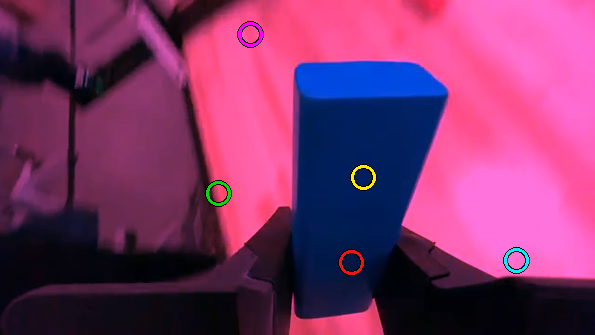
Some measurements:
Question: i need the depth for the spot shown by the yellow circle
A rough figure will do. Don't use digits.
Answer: six centimetres

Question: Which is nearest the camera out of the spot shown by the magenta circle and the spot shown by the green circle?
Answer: the spot shown by the green circle

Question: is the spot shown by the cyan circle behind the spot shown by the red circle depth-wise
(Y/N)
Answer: Y

